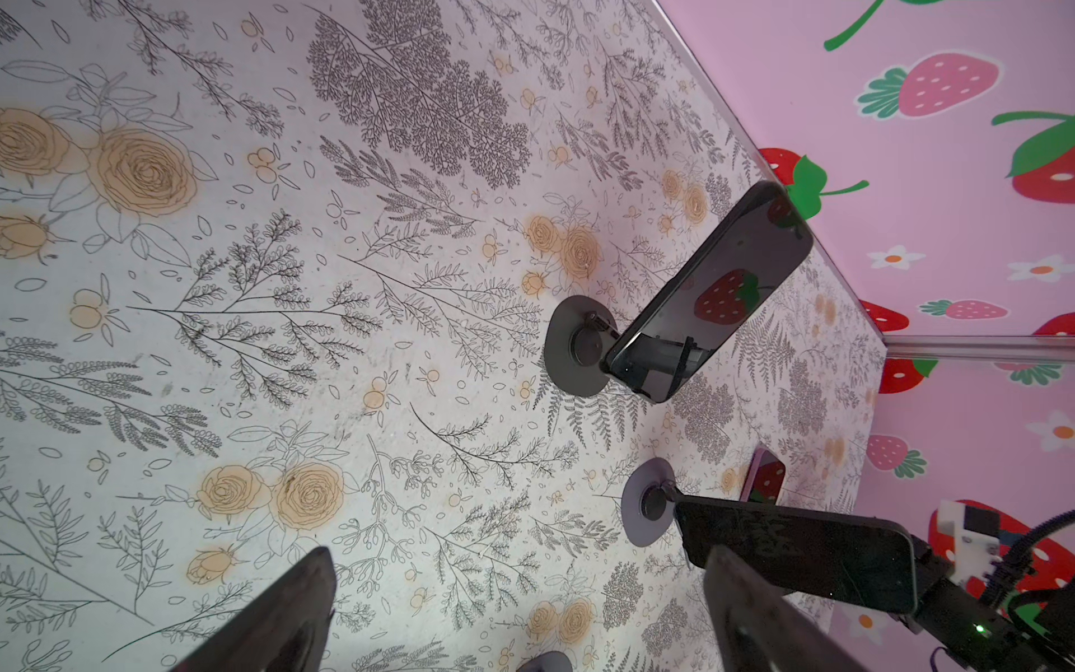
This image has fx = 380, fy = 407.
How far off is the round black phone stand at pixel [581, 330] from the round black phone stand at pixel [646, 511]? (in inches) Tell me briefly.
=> ~7.3 inches
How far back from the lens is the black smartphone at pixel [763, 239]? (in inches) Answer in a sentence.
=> It's 9.2 inches away.
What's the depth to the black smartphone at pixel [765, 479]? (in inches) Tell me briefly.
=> Close to 18.6 inches.
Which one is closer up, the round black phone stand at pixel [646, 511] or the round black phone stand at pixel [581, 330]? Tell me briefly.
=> The round black phone stand at pixel [581, 330], I think.
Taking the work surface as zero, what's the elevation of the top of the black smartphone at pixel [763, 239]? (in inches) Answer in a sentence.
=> Its top is 5.3 inches up.
